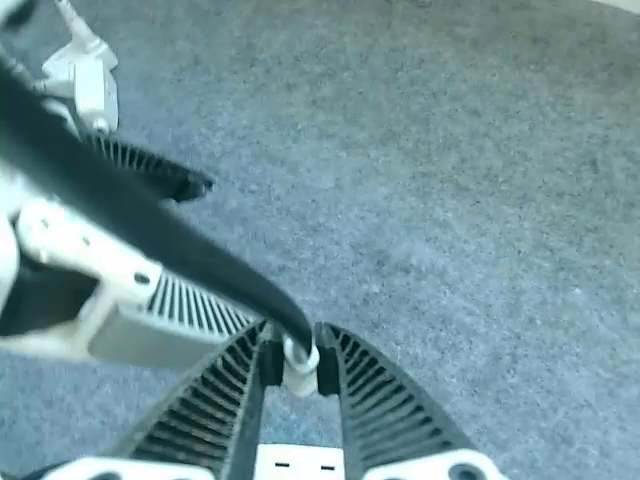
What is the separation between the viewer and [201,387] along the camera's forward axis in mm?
93

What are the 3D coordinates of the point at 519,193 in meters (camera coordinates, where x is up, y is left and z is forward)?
(0.030, -0.122, 0.294)

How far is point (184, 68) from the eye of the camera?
361 millimetres

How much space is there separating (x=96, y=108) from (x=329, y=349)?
0.285 m

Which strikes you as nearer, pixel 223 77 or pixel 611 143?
pixel 611 143

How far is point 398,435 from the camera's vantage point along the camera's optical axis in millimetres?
84

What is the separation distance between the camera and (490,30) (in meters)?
0.361

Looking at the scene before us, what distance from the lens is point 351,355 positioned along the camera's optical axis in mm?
109

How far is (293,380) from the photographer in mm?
124

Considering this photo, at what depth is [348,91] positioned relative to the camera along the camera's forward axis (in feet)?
1.116

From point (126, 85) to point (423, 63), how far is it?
232mm

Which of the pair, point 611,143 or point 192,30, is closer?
point 611,143

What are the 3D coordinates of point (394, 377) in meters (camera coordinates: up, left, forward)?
(-0.030, -0.014, 0.099)

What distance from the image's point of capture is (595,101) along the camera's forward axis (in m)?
0.324

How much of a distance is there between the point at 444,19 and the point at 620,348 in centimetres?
27.6

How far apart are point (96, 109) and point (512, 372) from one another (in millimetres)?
316

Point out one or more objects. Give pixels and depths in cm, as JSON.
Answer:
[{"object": "white plug", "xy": [298, 369], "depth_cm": 12.1}]

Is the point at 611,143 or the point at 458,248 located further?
the point at 611,143
